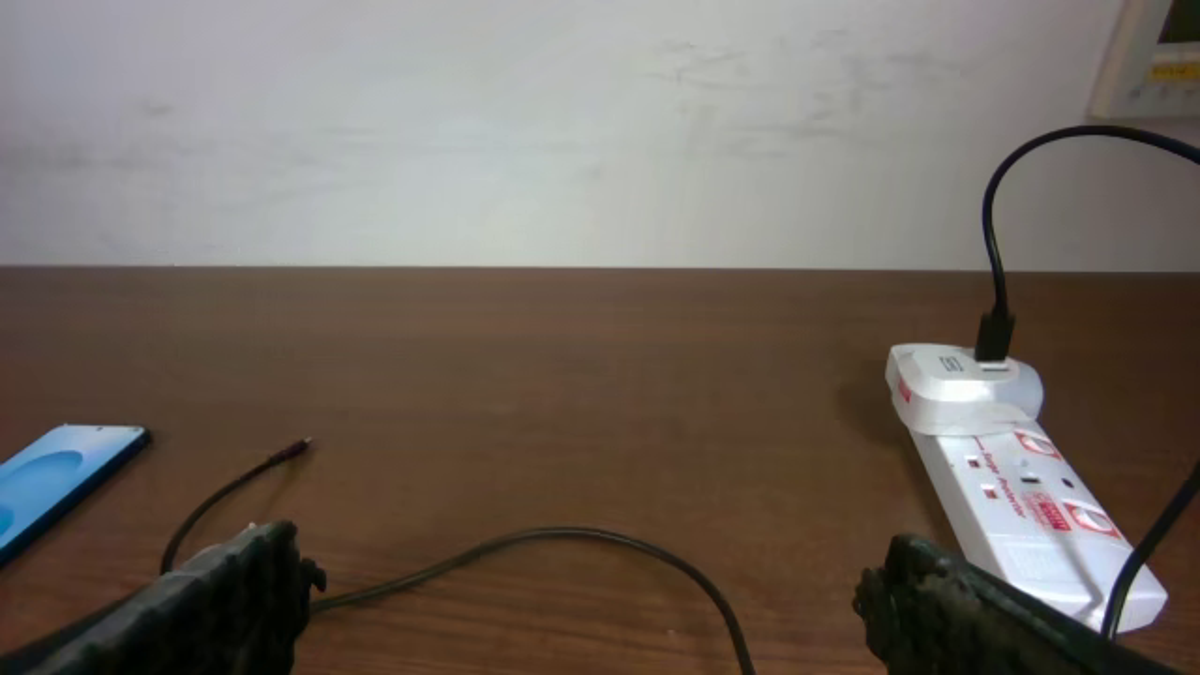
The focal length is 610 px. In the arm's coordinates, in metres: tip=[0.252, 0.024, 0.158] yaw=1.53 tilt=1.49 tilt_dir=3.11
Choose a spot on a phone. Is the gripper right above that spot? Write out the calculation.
Phone: pixel (51, 475)
Going straight down, the gripper lands: below the picture
Offset right in the picture ~ -0.349 m
Offset up in the picture ~ 0.215 m
Picture right, in the arm's axes = (cos(yaw), sin(yaw)) = (cos(1.53), sin(1.53)) = (0.041, 0.999)
Picture up, in the arm's axes = (-sin(yaw), cos(yaw)) = (-0.999, 0.041)
Move = offset right * picture right + offset up * picture up = -0.349 * (0.041, 0.999) + 0.215 * (-0.999, 0.041) = (-0.229, -0.340) m
New position = tip + move = (0.252, 0.024) + (-0.229, -0.340) = (0.023, -0.316) m
Length of the move = sqrt((-0.229)**2 + (-0.340)**2) = 0.410 m
Lined up (within 0.02 m)? 0.410 >= 0.02, so no
